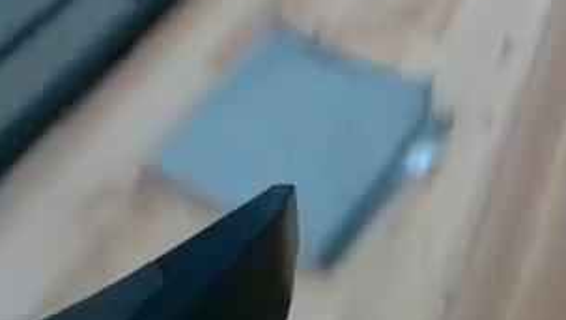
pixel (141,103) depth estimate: 49.9 centimetres.
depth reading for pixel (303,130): 42.1 centimetres.
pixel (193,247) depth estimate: 8.3 centimetres.
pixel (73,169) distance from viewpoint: 46.7 centimetres.
